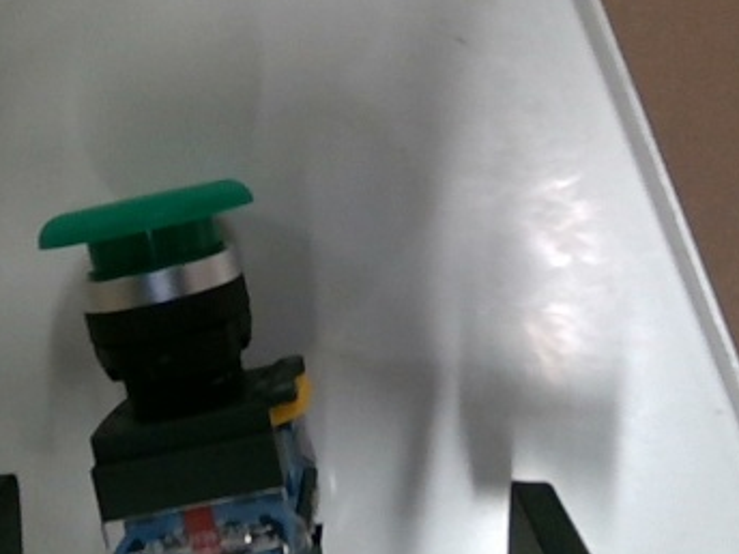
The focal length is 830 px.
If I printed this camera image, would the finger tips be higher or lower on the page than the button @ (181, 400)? Lower
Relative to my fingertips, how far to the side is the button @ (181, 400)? Left by 1.5 cm
